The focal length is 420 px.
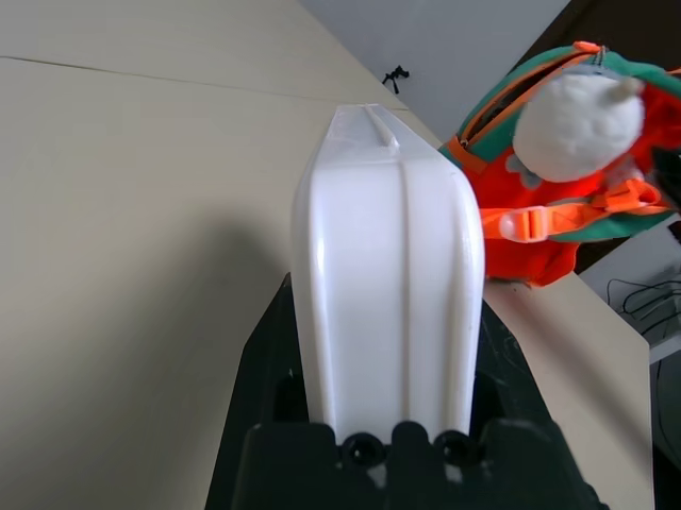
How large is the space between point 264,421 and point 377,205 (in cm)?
4.0

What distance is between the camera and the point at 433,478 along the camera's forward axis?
57 mm

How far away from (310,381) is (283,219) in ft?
0.990

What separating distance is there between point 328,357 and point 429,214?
0.028 meters

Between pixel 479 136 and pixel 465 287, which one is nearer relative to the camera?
pixel 465 287

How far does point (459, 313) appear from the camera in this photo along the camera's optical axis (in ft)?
0.220

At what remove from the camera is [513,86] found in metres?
0.431

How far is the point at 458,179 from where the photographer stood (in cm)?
6.8

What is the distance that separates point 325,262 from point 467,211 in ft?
0.078

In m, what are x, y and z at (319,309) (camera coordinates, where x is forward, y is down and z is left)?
(0.066, 0.008, 0.003)

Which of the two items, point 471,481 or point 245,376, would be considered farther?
point 245,376

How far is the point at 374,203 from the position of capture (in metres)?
0.065

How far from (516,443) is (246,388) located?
46 millimetres

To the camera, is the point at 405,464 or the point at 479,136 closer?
the point at 405,464

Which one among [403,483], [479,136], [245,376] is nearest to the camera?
[403,483]

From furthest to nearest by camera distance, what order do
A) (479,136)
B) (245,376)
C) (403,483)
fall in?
(479,136), (245,376), (403,483)

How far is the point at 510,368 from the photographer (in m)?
0.077

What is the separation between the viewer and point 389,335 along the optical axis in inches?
2.64

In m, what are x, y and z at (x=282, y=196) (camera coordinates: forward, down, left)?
(0.387, -0.057, 0.055)

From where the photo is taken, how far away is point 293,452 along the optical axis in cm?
6.2

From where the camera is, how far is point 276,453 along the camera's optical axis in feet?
0.202

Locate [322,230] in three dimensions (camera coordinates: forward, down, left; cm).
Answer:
(6.4, -0.4, 0.3)
